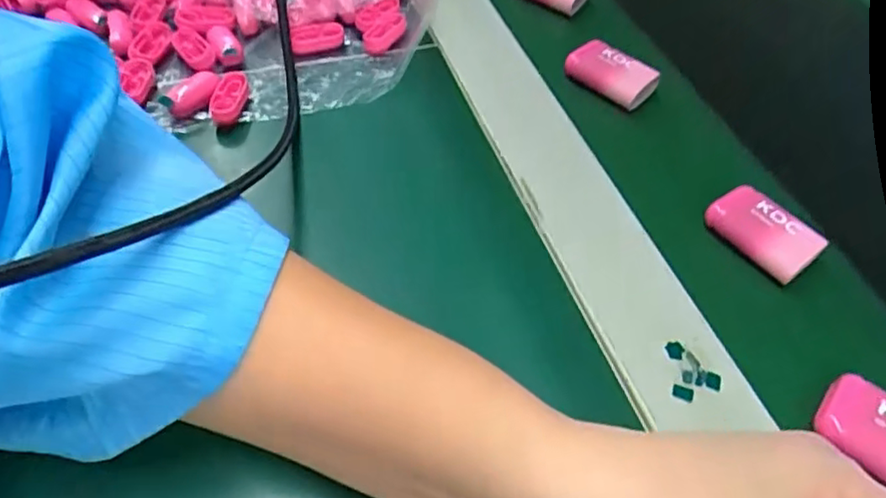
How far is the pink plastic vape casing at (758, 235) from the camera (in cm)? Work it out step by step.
Opposite edges: (720, 196), (809, 265)
Real size ≈ 5.5 cm
Size in the image = √((809 − 720)² + (265 − 196)²) = 113 px
Focal length ≈ 630 px
Depth = focal length × real size / size in the image = 630 × 5.5 / 113 = 30.7 cm
